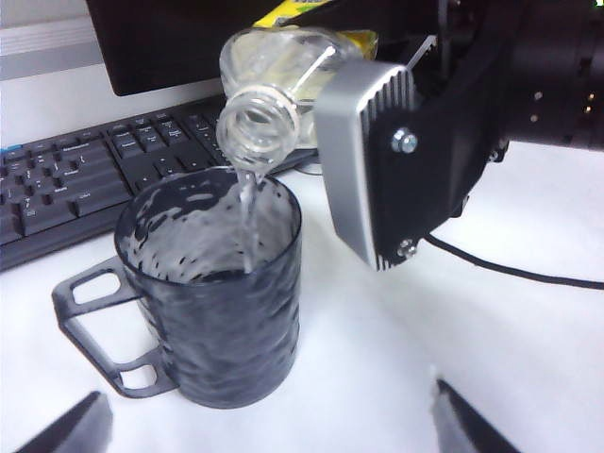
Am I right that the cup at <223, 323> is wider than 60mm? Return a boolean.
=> True
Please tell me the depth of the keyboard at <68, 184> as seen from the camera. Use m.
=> 0.315m.
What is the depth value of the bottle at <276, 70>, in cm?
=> 16.5cm.
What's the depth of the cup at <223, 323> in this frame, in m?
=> 0.173m.
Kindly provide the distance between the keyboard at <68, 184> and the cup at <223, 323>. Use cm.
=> 21.2cm.
